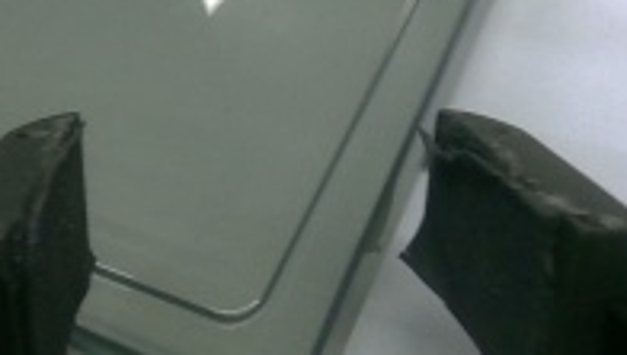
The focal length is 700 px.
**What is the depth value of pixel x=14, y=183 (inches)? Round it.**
3in or so.

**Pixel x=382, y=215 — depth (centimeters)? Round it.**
I'd say 13cm.

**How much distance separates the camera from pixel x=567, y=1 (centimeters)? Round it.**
Maybe 15cm.

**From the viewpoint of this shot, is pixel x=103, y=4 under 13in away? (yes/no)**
Yes

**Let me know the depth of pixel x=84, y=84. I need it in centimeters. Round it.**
The depth is 17cm.

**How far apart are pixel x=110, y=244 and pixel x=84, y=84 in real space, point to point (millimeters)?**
It's about 47mm.

